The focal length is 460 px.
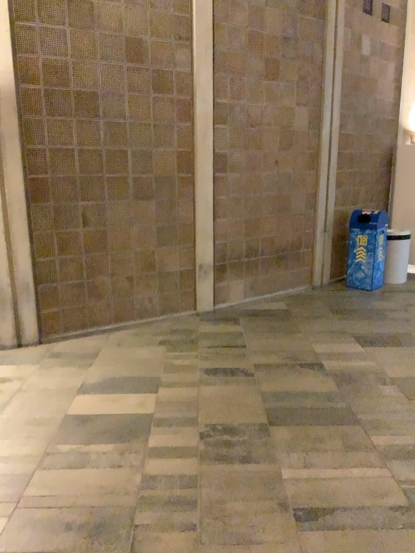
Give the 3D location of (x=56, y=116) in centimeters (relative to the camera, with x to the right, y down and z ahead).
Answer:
(-134, -137, 413)

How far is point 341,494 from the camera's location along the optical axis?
2350 millimetres

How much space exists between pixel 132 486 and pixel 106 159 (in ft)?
9.93

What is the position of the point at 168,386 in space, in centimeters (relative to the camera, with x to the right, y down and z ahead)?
(-29, 89, 354)

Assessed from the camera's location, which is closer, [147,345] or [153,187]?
[147,345]

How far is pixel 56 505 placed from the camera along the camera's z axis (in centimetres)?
230

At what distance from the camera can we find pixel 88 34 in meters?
4.12

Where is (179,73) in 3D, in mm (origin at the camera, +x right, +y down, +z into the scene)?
(-272, -1974, 4629)

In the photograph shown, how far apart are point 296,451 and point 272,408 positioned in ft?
1.67

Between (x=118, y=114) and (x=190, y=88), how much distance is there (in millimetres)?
827

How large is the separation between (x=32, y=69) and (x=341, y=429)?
3748 millimetres

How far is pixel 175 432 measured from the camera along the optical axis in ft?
9.61

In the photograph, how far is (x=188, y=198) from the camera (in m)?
4.95

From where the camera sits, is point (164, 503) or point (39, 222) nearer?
point (164, 503)

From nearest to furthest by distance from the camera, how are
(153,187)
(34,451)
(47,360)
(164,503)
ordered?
(164,503) < (34,451) < (47,360) < (153,187)

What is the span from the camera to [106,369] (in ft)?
12.6

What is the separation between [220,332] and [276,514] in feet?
8.20

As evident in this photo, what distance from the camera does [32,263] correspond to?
426cm

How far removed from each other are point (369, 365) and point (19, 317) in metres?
3.15

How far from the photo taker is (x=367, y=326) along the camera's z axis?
473 centimetres

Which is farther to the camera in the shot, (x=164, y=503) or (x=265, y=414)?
(x=265, y=414)

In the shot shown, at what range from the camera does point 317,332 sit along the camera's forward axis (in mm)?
4598

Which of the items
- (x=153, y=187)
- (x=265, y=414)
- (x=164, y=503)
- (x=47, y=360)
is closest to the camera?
(x=164, y=503)
